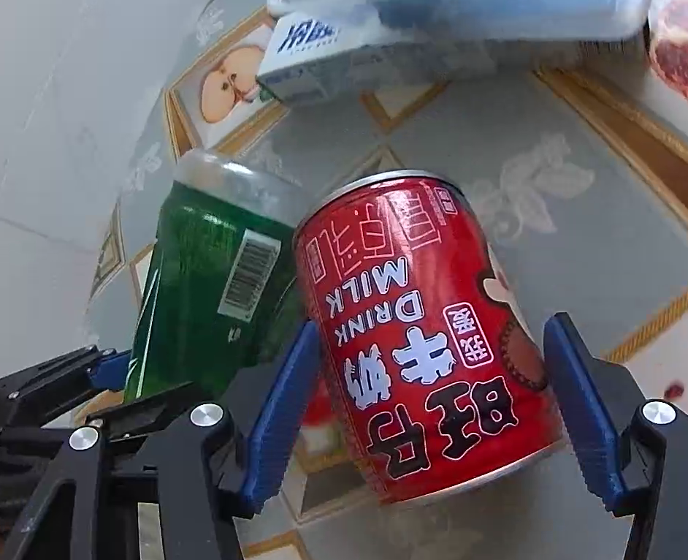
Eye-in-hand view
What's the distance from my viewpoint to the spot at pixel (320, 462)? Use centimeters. 19.5 centimeters
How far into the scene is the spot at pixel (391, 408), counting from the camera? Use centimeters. 10.7 centimeters
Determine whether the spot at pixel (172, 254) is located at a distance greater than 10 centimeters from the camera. Yes
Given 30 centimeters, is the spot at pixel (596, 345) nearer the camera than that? Yes
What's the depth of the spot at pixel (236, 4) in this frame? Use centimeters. 34.2 centimeters
